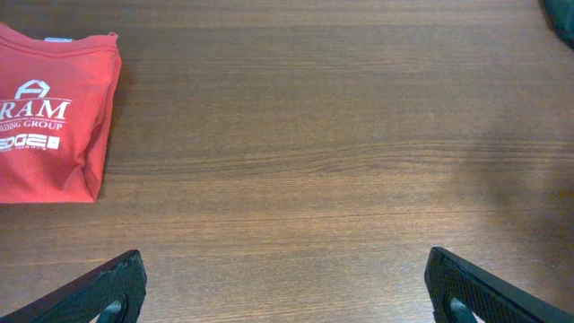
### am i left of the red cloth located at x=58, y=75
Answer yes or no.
no

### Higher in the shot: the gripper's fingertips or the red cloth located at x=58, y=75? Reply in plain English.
In the shot, the red cloth located at x=58, y=75 appears higher than the gripper's fingertips.

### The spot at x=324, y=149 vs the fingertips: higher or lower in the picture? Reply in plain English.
In the picture, the spot at x=324, y=149 appears higher than the fingertips.

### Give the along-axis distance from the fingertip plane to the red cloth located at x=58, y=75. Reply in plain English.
Along the tool axis, the red cloth located at x=58, y=75 sits beyond the tool tip by 31.8 centimetres.

